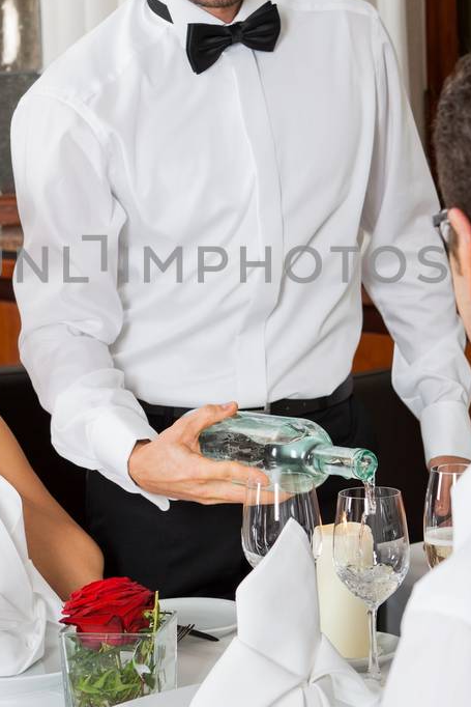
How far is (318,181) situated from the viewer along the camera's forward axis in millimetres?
2405

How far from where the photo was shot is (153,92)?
2.37 meters

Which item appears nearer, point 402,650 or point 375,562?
point 402,650

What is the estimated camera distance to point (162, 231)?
2337 millimetres

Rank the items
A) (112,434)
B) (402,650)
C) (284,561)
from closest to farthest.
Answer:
(402,650)
(284,561)
(112,434)

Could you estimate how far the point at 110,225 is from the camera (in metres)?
2.32

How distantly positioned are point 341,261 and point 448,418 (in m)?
0.26

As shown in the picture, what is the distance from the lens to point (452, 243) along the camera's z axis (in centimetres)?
117

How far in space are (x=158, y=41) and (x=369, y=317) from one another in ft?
5.31

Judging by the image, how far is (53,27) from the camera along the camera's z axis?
14.8 feet

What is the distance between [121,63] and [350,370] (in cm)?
53

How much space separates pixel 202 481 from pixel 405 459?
1321 millimetres

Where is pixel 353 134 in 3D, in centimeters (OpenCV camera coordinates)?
(17, -31, 244)

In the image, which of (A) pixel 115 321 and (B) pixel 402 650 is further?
(A) pixel 115 321

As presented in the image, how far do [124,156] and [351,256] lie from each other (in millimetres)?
347

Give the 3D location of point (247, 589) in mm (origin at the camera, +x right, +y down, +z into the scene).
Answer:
(10, 201, 1498)

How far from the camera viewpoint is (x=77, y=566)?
2.26m

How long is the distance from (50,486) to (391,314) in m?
0.86

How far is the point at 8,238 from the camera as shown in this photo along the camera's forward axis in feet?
15.4

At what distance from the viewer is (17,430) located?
9.95 feet

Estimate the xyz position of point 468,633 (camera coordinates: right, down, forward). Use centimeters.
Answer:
(13, 15, 96)

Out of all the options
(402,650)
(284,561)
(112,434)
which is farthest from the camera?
(112,434)

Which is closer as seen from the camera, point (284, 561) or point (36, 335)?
point (284, 561)
